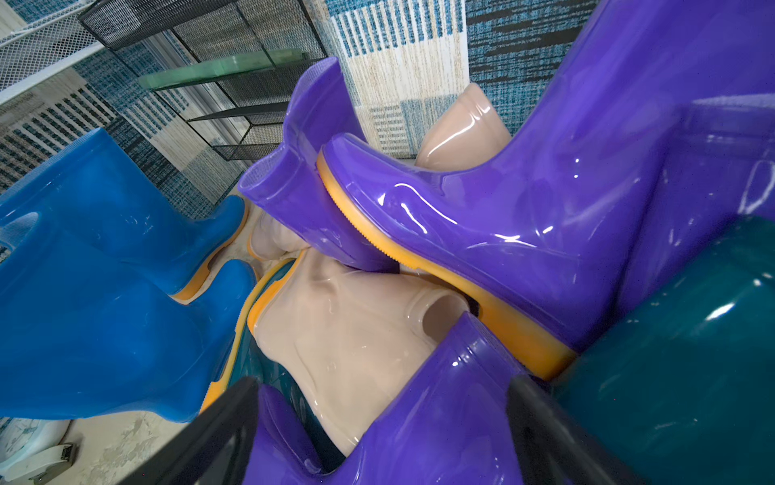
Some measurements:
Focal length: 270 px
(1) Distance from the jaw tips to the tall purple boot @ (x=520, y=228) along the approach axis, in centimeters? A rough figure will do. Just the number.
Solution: 9
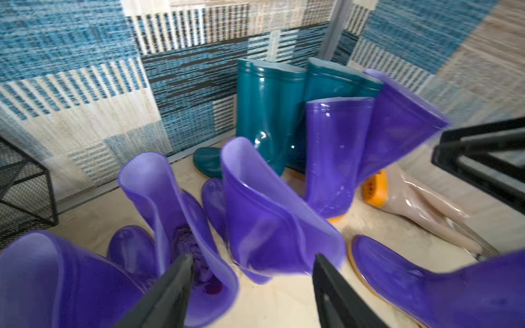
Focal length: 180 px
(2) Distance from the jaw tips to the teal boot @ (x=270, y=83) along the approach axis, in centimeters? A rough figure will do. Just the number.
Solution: 32
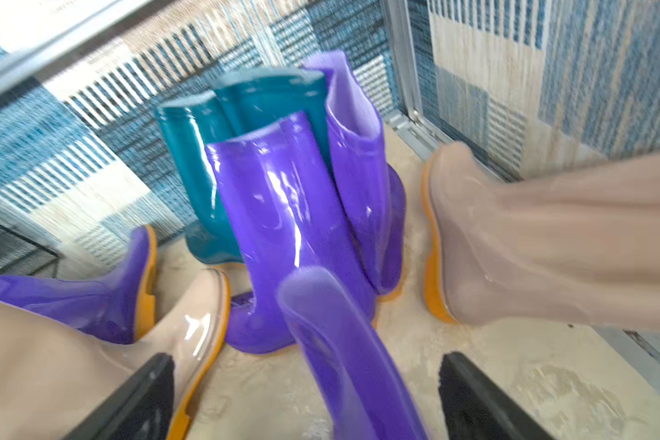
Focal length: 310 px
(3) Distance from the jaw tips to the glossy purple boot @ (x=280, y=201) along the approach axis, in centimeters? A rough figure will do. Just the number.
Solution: 25
